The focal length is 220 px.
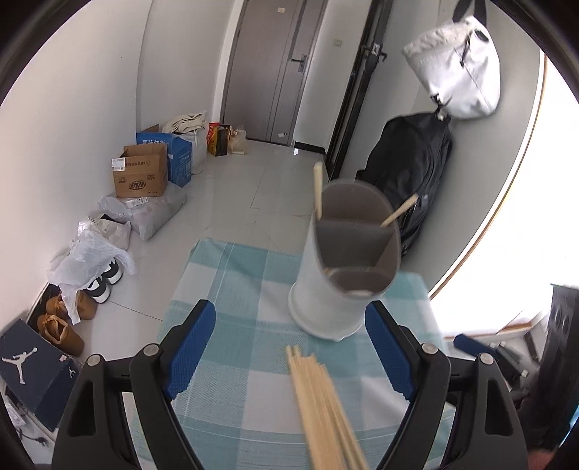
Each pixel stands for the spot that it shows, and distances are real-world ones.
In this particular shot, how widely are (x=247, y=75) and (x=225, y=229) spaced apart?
1.890 metres

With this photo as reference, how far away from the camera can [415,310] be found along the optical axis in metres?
0.346

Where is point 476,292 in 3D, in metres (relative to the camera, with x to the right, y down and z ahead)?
(0.513, 0.124, 0.439)

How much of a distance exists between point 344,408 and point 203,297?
0.769ft

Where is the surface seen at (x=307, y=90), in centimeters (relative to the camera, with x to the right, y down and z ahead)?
(19.0, -163.8, 191.6)

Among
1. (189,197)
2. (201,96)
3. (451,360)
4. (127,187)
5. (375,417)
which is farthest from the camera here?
(201,96)

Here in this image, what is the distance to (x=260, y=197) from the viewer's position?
1354 mm

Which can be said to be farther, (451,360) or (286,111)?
(286,111)

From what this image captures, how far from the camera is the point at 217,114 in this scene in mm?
2067

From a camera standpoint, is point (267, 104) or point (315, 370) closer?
point (315, 370)

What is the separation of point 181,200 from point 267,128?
162.0cm

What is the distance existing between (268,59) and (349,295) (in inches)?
98.05

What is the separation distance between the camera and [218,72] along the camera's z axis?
1.718m

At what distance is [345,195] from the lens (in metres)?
0.255

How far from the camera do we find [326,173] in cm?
193.8

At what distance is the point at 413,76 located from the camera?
1.892 feet

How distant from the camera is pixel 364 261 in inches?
10.81

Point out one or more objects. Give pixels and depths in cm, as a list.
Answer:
- pale cylindrical utensil holder [333, 289]: 21.4 cm
- black backpack [409, 174]: 42.7 cm
- teal-and-white checked cloth [232, 369]: 22.4 cm
